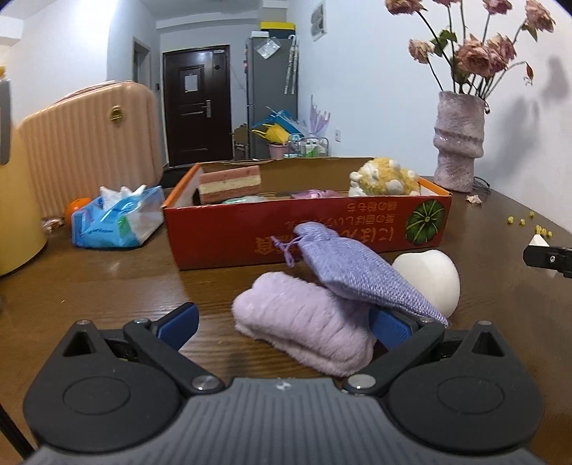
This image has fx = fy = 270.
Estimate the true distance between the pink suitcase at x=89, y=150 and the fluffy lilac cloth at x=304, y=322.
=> Around 45.6 centimeters.
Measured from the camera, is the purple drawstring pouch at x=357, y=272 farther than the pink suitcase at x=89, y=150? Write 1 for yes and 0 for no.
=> 0
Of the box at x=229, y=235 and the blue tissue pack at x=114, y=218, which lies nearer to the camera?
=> The box sits closer.
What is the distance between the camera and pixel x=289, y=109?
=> 276.8 centimeters from the camera.
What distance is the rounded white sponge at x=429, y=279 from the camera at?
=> Looks like 16.8 centimeters.
